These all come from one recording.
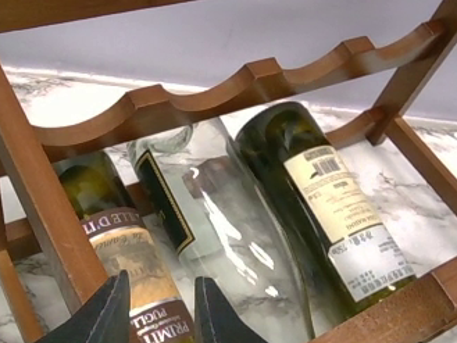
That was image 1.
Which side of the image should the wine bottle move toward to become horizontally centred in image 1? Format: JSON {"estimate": "right"}
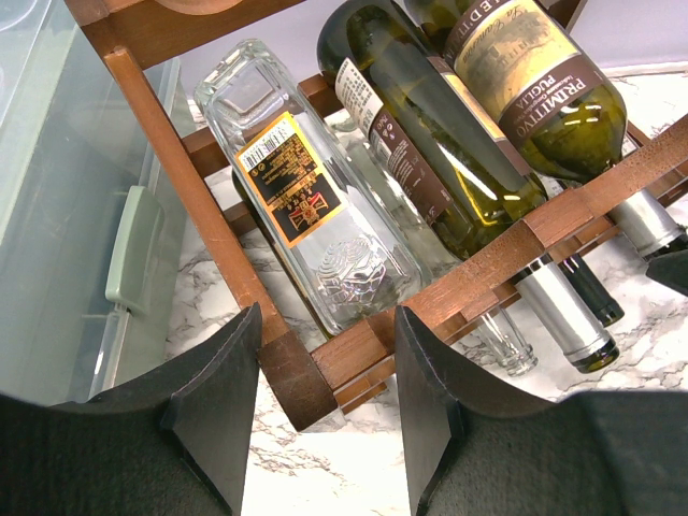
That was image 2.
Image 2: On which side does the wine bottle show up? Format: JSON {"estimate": "right"}
